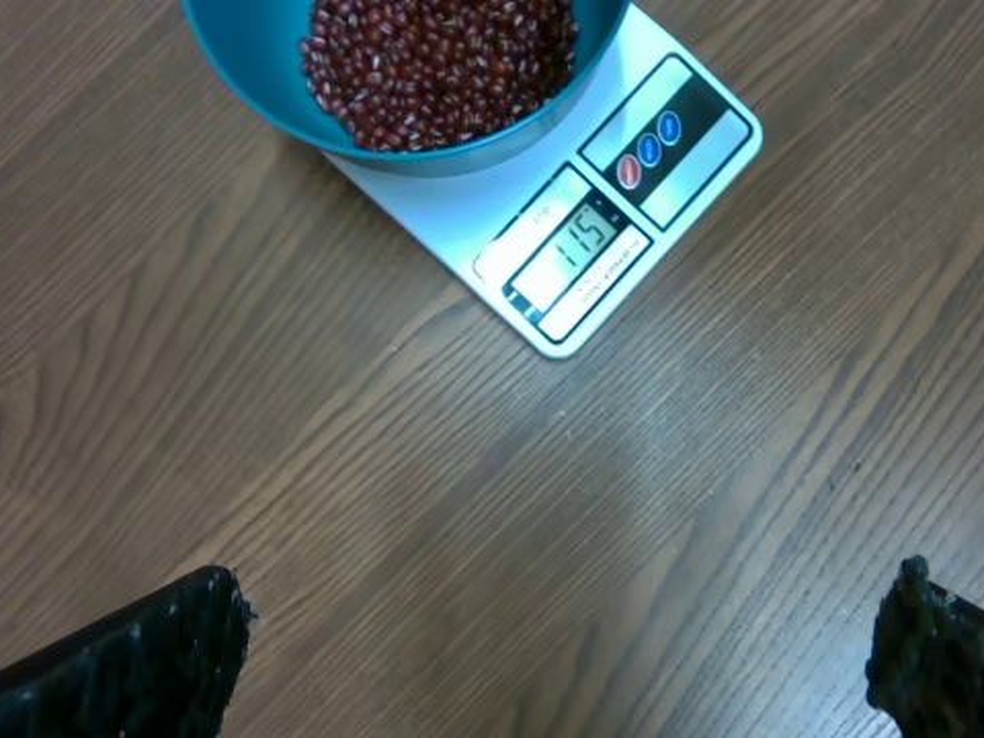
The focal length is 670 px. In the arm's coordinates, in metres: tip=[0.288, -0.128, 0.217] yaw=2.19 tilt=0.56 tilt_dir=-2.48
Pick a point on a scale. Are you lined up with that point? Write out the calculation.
Scale: pixel (599, 232)
Going straight down, the gripper lands at: (579, 491)
Error right in the image ~ 0.008 m
Error up in the image ~ 0.121 m
Image right, in the arm's axes = (cos(yaw), sin(yaw)) = (cos(2.19), sin(2.19)) = (-0.580, 0.814)
Image up, in the arm's axes = (-sin(yaw), cos(yaw)) = (-0.814, -0.580)
Move = error right * image right + error up * image up = 0.008 * (-0.580, 0.814) + 0.121 * (-0.814, -0.580) = (-0.103, -0.064) m
Goal = tip + move = (0.288, -0.128) + (-0.103, -0.064) = (0.185, -0.192) m
Length of the move = sqrt((-0.103)**2 + (-0.064)**2) = 0.121 m
Lined up (within 0.02 m)? 0.121 >= 0.02, so no
